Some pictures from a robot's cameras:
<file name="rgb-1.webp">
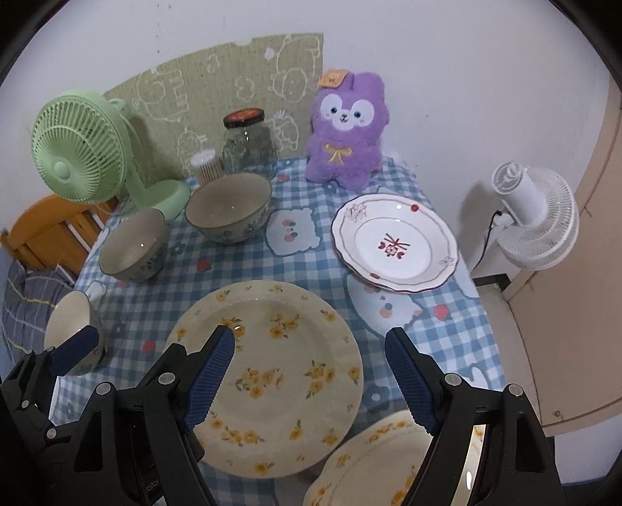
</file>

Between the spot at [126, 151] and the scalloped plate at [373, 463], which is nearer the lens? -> The scalloped plate at [373, 463] is the nearer one.
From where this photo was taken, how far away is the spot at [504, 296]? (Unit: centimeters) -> Roughly 102.0 centimeters.
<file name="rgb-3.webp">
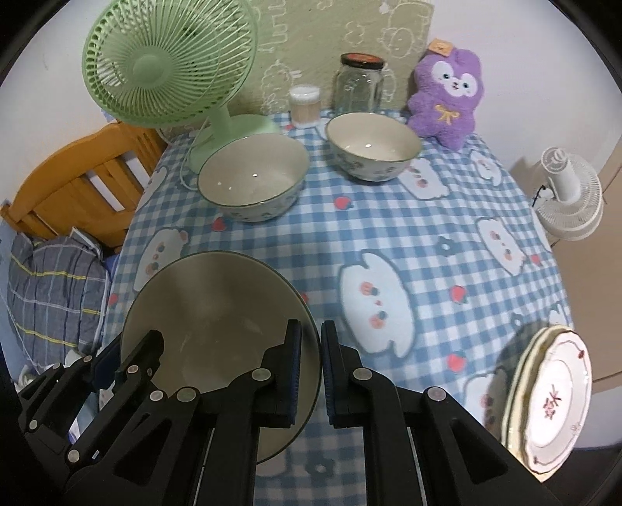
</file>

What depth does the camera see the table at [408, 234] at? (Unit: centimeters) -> 27.7 centimeters from the camera.
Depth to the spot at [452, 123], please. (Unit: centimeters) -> Maybe 31.7 centimeters.
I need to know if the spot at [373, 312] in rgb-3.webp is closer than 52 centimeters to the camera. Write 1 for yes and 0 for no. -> 1
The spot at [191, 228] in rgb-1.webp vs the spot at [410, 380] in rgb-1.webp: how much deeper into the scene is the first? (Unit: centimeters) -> About 29.6 centimeters.
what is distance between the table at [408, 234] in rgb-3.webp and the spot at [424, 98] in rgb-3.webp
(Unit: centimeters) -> 27.8 centimeters
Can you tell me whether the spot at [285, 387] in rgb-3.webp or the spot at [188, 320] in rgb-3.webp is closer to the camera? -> It looks like the spot at [285, 387] in rgb-3.webp is nearer.
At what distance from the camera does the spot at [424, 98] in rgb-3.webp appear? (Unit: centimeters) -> Maybe 31.4 centimeters.
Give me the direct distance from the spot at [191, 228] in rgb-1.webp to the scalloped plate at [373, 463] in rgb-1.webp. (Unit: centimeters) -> It's about 42.3 centimeters.
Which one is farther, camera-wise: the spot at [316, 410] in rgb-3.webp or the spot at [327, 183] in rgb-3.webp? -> The spot at [327, 183] in rgb-3.webp is further.
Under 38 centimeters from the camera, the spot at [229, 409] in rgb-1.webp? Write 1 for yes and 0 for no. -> 1
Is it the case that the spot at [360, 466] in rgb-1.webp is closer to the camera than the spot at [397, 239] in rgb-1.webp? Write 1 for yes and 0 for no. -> 1
